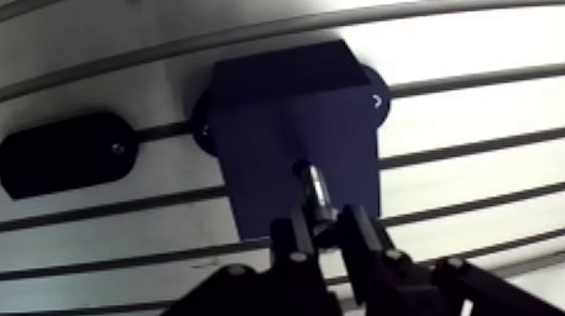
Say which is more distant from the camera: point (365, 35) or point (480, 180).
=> point (480, 180)
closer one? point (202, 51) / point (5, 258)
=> point (202, 51)
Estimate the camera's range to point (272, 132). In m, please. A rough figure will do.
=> 0.21 m
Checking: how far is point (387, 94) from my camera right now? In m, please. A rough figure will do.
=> 0.27 m
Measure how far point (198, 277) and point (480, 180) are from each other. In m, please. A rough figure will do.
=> 0.22 m
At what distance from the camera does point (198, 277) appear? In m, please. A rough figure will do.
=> 0.35 m
